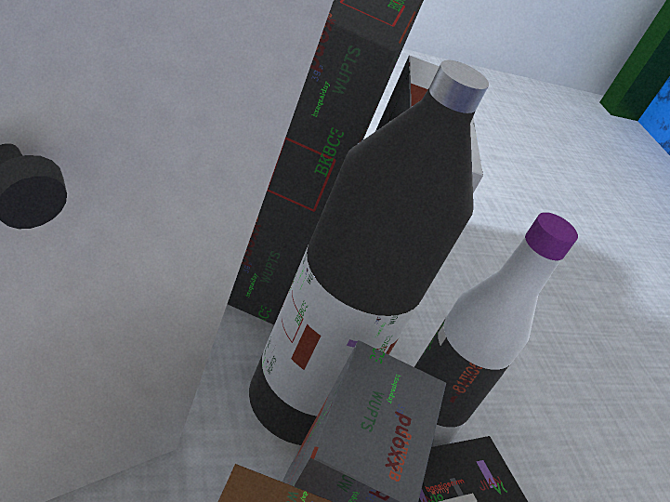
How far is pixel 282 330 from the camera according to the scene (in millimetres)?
512

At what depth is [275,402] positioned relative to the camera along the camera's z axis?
1.759 ft

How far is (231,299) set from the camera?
63.4 centimetres

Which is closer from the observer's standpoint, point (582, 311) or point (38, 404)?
point (38, 404)

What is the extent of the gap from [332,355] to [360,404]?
9.1 centimetres

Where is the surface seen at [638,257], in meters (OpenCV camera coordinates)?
(0.419, 0.008, 0.965)

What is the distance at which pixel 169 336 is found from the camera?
1.331 ft

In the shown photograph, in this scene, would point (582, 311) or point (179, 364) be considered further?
point (582, 311)

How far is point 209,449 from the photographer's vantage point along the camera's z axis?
0.53 metres

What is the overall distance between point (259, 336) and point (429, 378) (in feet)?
0.75

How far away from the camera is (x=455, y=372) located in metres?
0.53

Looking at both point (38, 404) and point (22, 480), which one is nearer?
point (38, 404)

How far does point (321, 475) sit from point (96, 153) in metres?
0.20

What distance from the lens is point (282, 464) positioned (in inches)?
21.10

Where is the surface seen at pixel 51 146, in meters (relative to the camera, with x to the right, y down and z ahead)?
(-0.108, -0.040, 0.269)

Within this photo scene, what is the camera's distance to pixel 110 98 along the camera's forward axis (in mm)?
269

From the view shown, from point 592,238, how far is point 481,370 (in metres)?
0.51
